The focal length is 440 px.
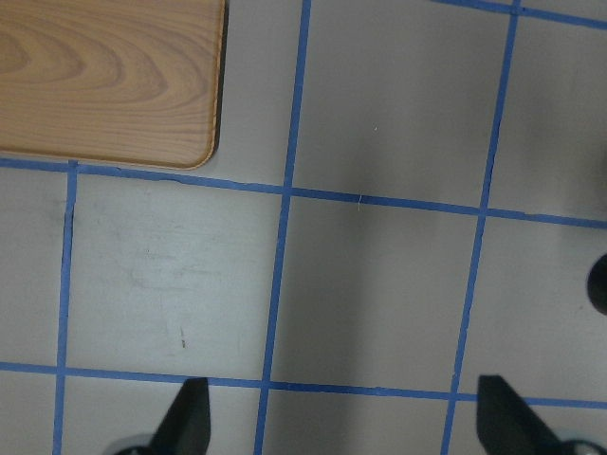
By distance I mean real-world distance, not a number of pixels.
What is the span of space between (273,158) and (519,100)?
0.30 metres

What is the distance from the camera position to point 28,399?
1.695 feet

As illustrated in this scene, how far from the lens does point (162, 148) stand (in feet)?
1.63

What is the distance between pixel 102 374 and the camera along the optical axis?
1.709 feet

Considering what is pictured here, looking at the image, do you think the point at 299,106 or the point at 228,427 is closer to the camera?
the point at 299,106

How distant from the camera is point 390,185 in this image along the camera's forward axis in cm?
52.4

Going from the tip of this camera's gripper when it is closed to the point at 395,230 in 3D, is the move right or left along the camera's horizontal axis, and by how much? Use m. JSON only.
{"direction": "right", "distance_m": 0.094}

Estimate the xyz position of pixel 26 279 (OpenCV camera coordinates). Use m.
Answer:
(-0.323, 0.060, 0.501)

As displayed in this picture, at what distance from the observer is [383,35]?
504 millimetres

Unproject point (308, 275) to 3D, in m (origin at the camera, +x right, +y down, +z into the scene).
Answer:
(0.001, 0.059, 0.528)

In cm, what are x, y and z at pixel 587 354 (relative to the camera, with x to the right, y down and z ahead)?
(36.6, 16.7, 57.2)

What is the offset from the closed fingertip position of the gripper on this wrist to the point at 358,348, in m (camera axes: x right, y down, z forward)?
(0.052, 0.092, 0.384)

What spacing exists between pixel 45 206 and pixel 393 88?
419 mm

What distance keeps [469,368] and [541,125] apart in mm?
315

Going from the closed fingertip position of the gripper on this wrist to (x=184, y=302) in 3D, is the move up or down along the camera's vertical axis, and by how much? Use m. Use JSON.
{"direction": "down", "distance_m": 0.032}

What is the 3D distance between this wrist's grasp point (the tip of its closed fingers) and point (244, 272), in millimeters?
372

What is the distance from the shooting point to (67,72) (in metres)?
0.48

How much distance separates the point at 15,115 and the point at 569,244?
2.198ft

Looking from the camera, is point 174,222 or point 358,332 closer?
point 174,222

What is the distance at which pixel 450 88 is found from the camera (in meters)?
0.52

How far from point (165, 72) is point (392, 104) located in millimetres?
260

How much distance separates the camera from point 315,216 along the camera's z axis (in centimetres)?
52.1

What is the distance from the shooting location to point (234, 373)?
0.53 metres

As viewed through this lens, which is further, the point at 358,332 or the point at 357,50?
the point at 358,332

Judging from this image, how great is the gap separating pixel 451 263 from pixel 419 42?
26.7 centimetres
